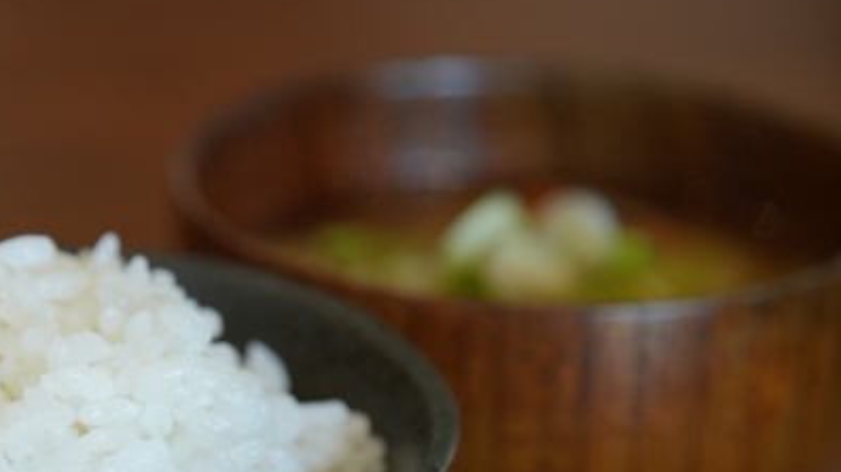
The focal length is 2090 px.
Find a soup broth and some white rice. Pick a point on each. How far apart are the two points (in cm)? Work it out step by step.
Soup broth: at (534, 248), depth ≈ 38.4 cm
White rice: at (22, 445), depth ≈ 28.6 cm
Difference across the image ≈ 9.4 cm
Depth difference = 38.4 - 28.6 = 9.8 cm
Total distance = sqrt(difference across the image^2 + depth difference^2) = sqrt(9.4^2 + 9.8^2) = 13.6 cm
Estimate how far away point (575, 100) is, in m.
0.44
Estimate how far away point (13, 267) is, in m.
0.31
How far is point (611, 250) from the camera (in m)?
0.39
